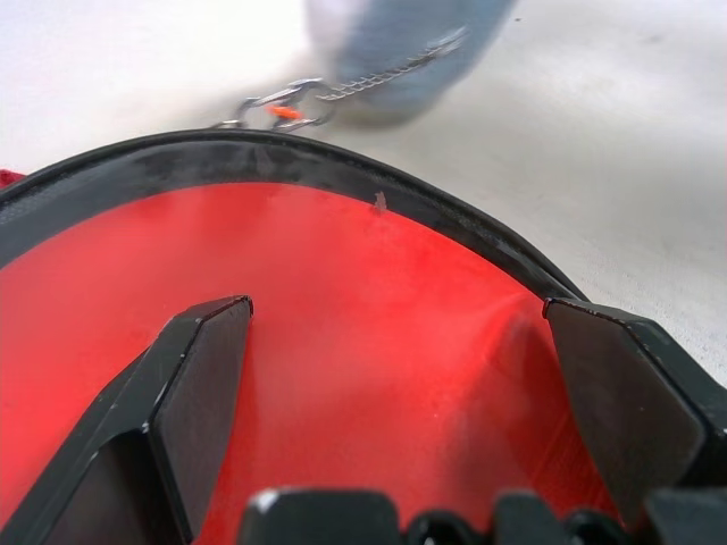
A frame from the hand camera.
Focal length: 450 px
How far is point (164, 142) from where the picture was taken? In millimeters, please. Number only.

138

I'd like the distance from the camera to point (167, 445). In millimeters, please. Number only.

61

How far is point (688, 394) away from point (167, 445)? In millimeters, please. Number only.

73

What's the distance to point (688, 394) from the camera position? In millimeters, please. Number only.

63

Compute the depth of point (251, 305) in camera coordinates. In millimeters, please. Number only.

114

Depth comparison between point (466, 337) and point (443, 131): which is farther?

point (443, 131)

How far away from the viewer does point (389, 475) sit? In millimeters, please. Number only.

90

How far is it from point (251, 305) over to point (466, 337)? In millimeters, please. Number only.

54

